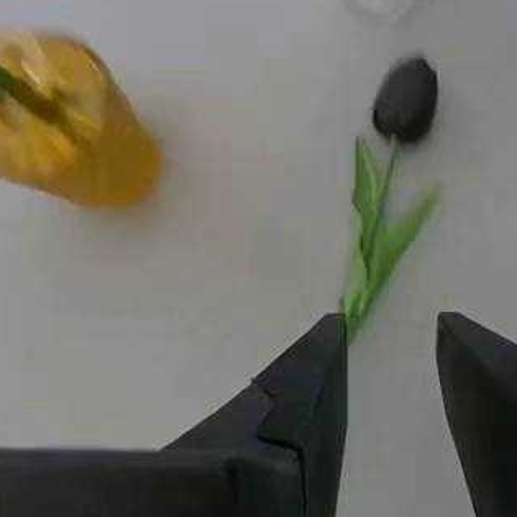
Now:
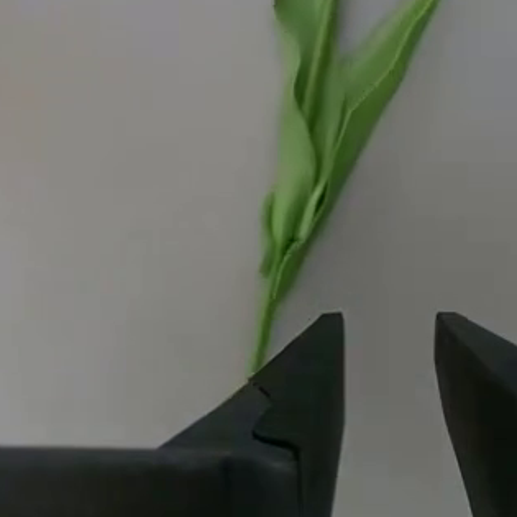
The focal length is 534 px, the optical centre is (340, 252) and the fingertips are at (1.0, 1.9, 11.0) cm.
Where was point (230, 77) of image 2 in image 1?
[325, 239]
